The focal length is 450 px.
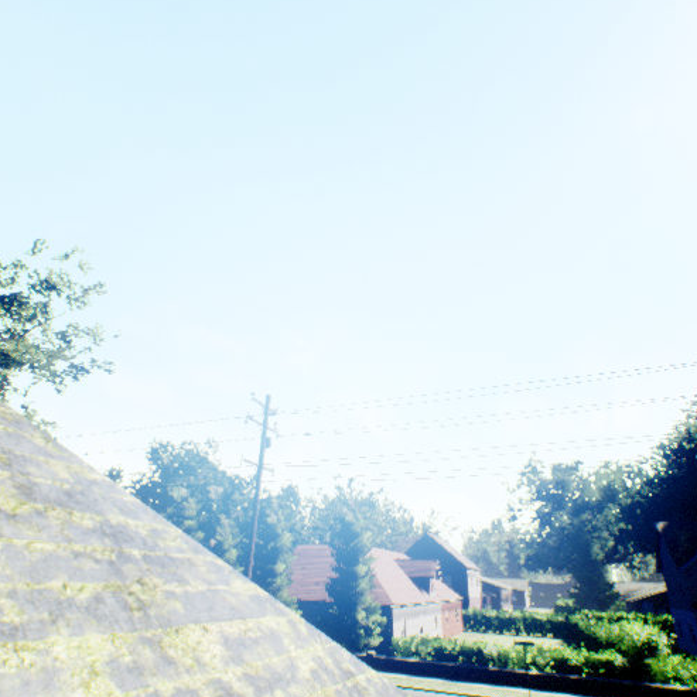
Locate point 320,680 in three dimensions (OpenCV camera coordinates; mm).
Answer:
(-216, 2538, 3283)

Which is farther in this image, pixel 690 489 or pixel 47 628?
pixel 690 489

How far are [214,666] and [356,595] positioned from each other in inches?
1203

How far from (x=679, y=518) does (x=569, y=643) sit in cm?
2139

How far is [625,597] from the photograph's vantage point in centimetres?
7515

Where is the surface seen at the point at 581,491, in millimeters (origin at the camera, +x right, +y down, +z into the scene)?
(40029, 24900, 76344)

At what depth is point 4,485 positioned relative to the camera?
9.45 feet

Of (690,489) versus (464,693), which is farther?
(690,489)

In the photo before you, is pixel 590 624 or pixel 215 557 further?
pixel 590 624

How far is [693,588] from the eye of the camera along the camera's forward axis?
36.8 meters

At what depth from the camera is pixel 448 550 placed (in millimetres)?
58766

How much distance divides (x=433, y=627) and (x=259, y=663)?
143ft

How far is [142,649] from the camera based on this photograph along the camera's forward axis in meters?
2.39

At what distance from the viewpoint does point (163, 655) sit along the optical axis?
245 centimetres

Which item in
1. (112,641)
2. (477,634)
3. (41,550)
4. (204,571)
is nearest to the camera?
(112,641)

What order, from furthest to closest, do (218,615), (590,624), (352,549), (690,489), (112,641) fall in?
(690,489)
(590,624)
(352,549)
(218,615)
(112,641)

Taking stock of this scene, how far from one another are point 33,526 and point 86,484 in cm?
90

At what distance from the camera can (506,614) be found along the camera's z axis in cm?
5052

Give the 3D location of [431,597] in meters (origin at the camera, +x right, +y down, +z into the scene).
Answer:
(7.68, 23.15, 40.38)

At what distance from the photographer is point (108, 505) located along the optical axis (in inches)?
138

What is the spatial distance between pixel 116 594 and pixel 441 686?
25848 millimetres

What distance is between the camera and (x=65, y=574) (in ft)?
8.26

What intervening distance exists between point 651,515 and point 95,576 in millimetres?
66637
